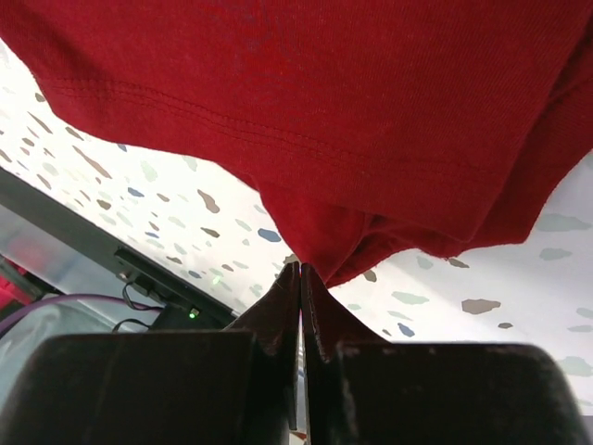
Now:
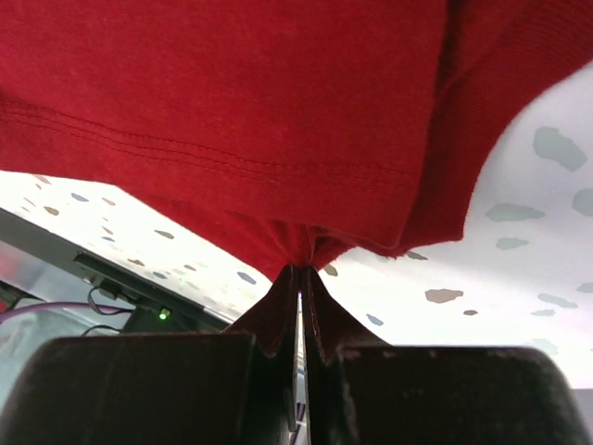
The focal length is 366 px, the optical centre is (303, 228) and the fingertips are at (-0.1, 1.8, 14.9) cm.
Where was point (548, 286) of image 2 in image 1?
[588, 301]
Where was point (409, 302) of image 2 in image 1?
[443, 312]
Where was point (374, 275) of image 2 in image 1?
[412, 283]
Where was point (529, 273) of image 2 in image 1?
[570, 286]
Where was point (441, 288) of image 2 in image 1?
[478, 298]
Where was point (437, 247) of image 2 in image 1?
[492, 251]
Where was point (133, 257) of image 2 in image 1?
[173, 254]
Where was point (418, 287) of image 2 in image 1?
[456, 297]
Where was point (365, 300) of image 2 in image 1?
[400, 309]
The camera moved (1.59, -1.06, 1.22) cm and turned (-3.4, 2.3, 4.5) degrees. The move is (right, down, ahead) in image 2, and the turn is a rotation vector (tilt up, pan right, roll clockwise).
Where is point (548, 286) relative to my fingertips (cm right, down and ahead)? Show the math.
Match in image 1: (588, 301)
Lens distortion: small
Corrected for the turn = (588, 301) rotated by (3.4, -2.3, -4.5) degrees = (567, 256)
Parallax in y = 256 - 286 = -30 px
Pixels from centre = 256 - 228 = 28 px
Depth = (focal length × move down - pixels from centre × move ahead) / parallax = (366 × (-1.06) - 28 × 1.22) / (-30) = (-387.96 - 34.16) / (-30) = -422.12 / (-30) = 14.1 cm
Right of the camera ≈ 9.6 cm
Down from the camera ≈ 2.3 cm
From the fingertips = (right, down, depth) - fingertips = (9.6, 2.3, 14.1) - (-0.1, 1.8, 14.9) = (9.7, 0.5, -0.8) cm
Between the fingers? no
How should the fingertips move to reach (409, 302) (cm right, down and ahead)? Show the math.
Match in image 1: (443, 312)
Lens distortion: small
Corrected for the turn = (443, 312) rotated by (3.4, -2.3, -4.5) degrees = (430, 278)
Parallax in y = 278 - 302 = -24 px
Pixels from centre = 278 - 228 = 50 px
Depth = (focal length × move down - pixels from centre × move ahead) / parallax = (366 × (-1.06) - 50 × 1.22) / (-24) = (-387.96 - 61) / (-24) = -448.96 / (-24) = 18.7 cm
Right of the camera = (x - centre x) × depth / focal length = (409 - 303) × 18.7 / 366 = 5.4 cm
Down from the camera = (y - centre y) × depth / focal length = (302 - 228) × 18.7 / 366 = 3.8 cm
From the fingertips = (right, down, depth) - fingertips = (5.4, 3.8, 18.7) - (-0.1, 1.8, 14.9) = (5.5, 2.0, 3.8) cm
Between the fingers? no
